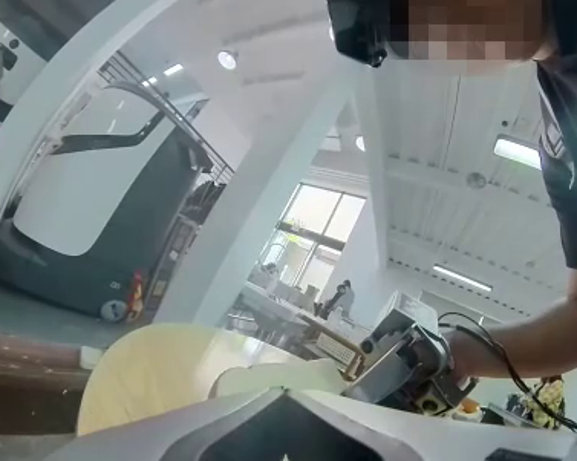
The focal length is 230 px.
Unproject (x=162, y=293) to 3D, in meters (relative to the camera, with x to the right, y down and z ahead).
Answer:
(-0.801, 0.378, 1.328)

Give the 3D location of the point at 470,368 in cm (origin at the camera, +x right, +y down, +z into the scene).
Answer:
(21.6, 15.3, 19.8)

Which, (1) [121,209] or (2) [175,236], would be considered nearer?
(1) [121,209]

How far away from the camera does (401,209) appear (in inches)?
140.39

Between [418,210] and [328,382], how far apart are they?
3.780m

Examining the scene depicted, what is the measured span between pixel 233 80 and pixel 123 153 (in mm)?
6299

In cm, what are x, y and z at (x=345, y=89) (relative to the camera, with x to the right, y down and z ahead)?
(33.9, -87.3, 133.7)

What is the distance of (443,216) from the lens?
3.139 m

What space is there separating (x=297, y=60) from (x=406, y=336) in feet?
18.696

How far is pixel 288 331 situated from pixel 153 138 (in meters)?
1.086

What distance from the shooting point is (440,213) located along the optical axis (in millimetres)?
3114

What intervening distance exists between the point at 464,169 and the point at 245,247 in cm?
257.4

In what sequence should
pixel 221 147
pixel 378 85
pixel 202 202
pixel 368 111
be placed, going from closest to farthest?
1. pixel 202 202
2. pixel 378 85
3. pixel 368 111
4. pixel 221 147

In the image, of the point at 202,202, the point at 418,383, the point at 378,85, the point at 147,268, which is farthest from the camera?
the point at 378,85

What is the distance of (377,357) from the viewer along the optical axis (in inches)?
9.64

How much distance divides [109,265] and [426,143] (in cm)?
287.2

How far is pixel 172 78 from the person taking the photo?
6335 mm

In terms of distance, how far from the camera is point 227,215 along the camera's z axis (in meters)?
1.033

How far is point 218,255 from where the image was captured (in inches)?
37.50

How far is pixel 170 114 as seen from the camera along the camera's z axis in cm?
101.6

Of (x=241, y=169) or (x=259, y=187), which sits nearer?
(x=259, y=187)

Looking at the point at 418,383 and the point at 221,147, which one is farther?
the point at 221,147

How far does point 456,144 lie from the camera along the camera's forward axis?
2.045 metres
